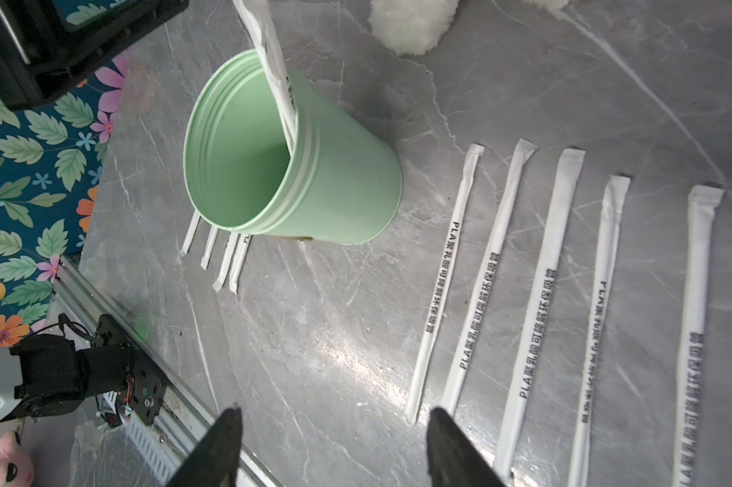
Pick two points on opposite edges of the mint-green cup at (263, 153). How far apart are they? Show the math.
Physical span ≈ 18.1 cm
Edge pixels: (191, 114), (389, 222)
Span in pixels = √((389 − 191)² + (222 − 114)²) = 226 px
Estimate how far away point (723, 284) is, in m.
0.199
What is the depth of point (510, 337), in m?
0.256
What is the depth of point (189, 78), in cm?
51.0
